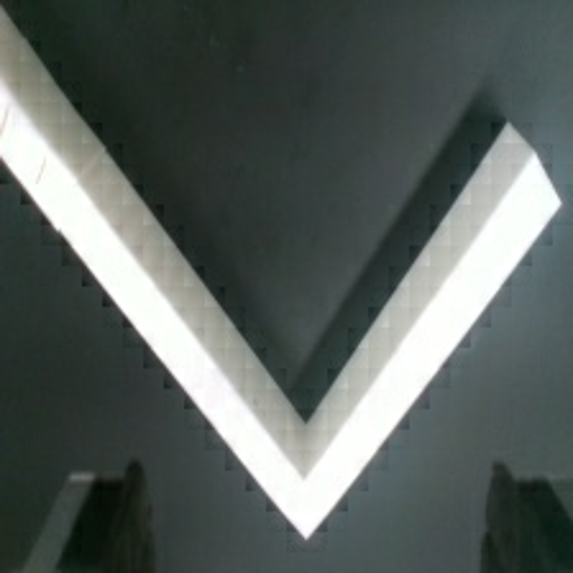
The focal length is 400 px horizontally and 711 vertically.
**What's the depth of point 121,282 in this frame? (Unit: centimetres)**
21.1

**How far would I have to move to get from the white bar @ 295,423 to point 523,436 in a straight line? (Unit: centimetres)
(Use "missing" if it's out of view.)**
14.2

